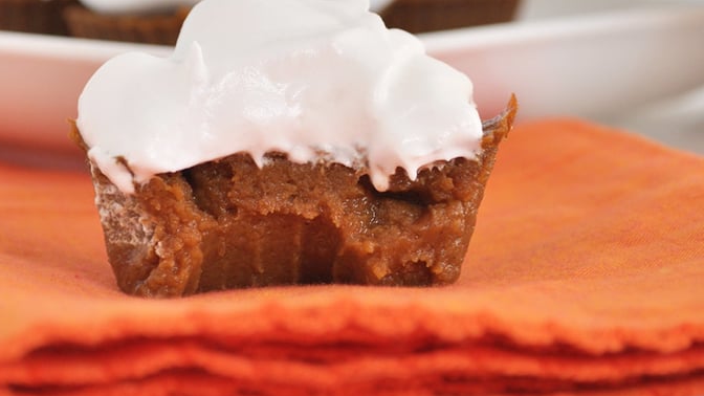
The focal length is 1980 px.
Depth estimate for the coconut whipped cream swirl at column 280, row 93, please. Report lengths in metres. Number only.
0.313
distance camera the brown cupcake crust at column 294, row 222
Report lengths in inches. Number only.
12.4
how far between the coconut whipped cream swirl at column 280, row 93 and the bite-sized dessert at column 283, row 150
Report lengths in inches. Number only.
0.4
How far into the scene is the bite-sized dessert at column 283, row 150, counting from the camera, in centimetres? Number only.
31.3
